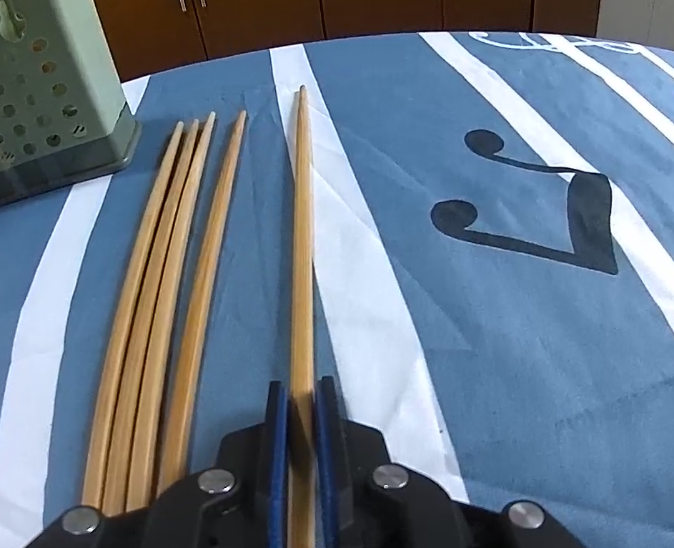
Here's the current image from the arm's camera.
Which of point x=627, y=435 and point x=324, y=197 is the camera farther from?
Point x=324, y=197
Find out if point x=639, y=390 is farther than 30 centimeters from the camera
No
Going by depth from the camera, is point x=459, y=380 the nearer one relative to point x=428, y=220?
Yes
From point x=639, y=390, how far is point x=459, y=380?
6.7 centimeters
